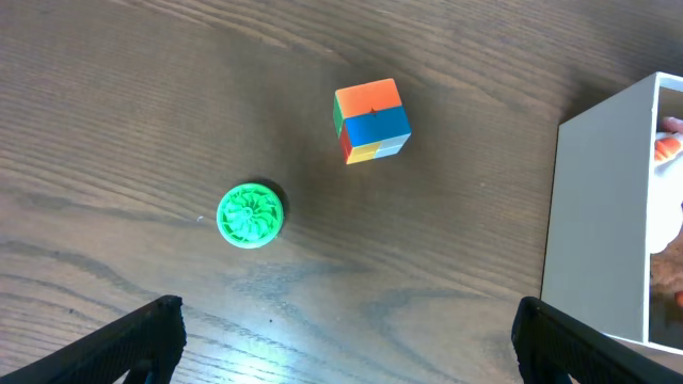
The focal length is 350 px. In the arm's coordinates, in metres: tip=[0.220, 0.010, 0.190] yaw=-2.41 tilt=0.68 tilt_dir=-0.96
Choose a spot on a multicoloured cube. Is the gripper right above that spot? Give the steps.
Multicoloured cube: pixel (370, 118)
Where the gripper would land: (319, 284)
Error right in the image ≈ 0.036 m
Error up in the image ≈ 0.127 m
Image right, in the arm's axes = (cos(yaw), sin(yaw)) = (cos(-2.41), sin(-2.41)) = (-0.744, -0.668)
Image up, in the arm's axes = (-sin(yaw), cos(yaw)) = (0.668, -0.744)
Move = error right × image right + error up × image up = 0.036 × (-0.744, -0.668) + 0.127 × (0.668, -0.744) = (0.058, -0.119) m
Target = tip + move = (0.220, 0.010) + (0.058, -0.119) = (0.278, -0.109) m
Length of the move = √(0.058² + (-0.119)²) = 0.132 m
Lined up (within 0.02 m)? 0.132 ≥ 0.02, so no
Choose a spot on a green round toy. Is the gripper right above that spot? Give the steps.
Green round toy: pixel (250, 213)
Where the gripper would land: (319, 284)
Error right in the image ≈ -0.055 m
Error up in the image ≈ 0.054 m
Image right, in the arm's axes = (cos(yaw), sin(yaw)) = (cos(-2.41), sin(-2.41)) = (-0.744, -0.668)
Image up, in the arm's axes = (-sin(yaw), cos(yaw)) = (0.668, -0.744)
Move = error right × image right + error up × image up = -0.055 × (-0.744, -0.668) + 0.054 × (0.668, -0.744) = (0.077, -0.003) m
Target = tip + move = (0.220, 0.010) + (0.077, -0.003) = (0.297, 0.007) m
Length of the move = √(0.077² + (-0.003)²) = 0.077 m
Lined up (within 0.02 m)? 0.077 ≥ 0.02, so no
